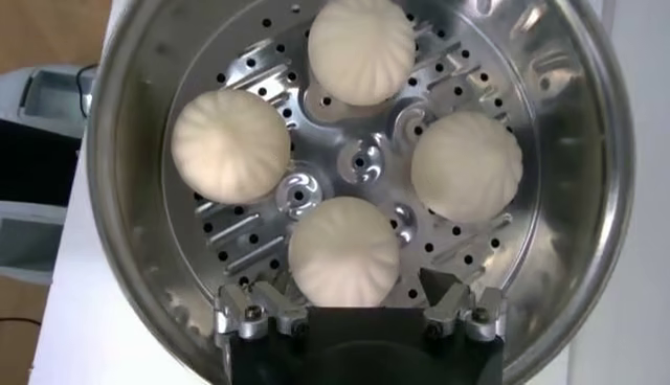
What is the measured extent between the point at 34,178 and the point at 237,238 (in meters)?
0.778

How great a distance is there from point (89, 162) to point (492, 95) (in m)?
0.268

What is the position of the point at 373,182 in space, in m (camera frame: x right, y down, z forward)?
(0.025, -0.008, 0.252)

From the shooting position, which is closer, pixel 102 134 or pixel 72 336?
pixel 102 134

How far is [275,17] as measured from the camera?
0.253 metres

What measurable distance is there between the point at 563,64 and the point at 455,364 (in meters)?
0.195

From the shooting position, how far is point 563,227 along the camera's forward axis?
0.722 ft

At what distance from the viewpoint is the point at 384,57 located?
0.720 feet

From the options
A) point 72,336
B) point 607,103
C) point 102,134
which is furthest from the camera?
point 72,336

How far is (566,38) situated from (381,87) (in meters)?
0.113

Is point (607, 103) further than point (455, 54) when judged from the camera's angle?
No

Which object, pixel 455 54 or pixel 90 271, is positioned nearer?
pixel 455 54

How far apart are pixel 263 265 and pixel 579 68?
239 mm

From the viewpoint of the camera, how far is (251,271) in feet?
0.796

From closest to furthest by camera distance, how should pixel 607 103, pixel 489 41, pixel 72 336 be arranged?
pixel 607 103, pixel 489 41, pixel 72 336

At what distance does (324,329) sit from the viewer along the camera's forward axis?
15.1 centimetres

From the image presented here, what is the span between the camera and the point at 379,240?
0.745 feet

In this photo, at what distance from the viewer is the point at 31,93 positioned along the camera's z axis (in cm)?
90.6

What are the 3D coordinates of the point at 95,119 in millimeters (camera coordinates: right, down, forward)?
(-125, -38, 175)

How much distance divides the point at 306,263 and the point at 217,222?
0.232 feet

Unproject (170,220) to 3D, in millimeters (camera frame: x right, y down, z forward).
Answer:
(-117, 18, 237)

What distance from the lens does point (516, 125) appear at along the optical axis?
0.260m

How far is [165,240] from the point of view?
0.229m
